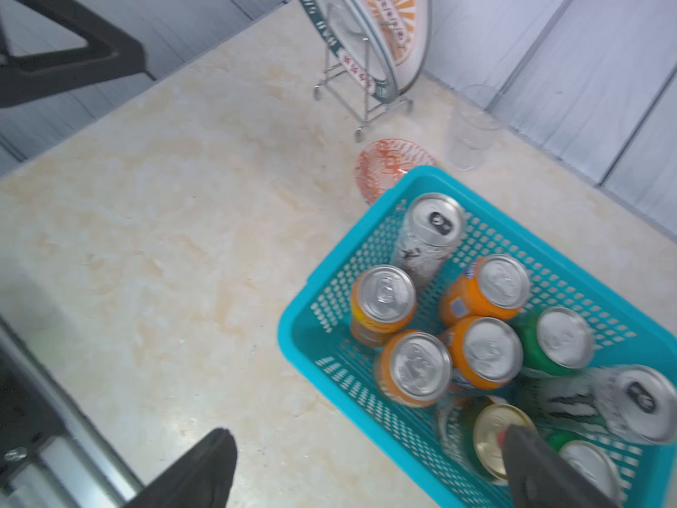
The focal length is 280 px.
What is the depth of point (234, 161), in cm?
44.4
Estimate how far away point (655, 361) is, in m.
0.299
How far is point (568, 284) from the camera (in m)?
0.321
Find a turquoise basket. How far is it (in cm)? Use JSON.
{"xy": [303, 307], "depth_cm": 26.7}
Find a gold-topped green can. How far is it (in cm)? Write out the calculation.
Position in the image: (495, 434)
Endpoints: (461, 464), (498, 397)
Size in the image = √((498 - 461)² + (464 - 397)²) = 77 px
Actual size ≈ 6.6 cm
Distance from the camera = focal length × actual size / size in the image = 280 × 6.6 / 77 = 24.0 cm
